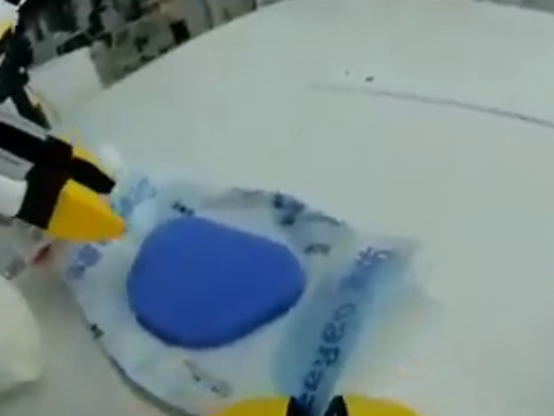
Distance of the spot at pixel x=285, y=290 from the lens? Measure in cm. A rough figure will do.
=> About 16 cm.
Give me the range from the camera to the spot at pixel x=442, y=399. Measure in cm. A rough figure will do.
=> 12 cm.
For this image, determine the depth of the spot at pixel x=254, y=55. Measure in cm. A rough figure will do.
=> Depth: 52 cm.
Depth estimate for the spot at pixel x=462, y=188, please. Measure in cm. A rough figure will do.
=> The depth is 20 cm.
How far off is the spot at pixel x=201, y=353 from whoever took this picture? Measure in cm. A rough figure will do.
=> The depth is 15 cm.
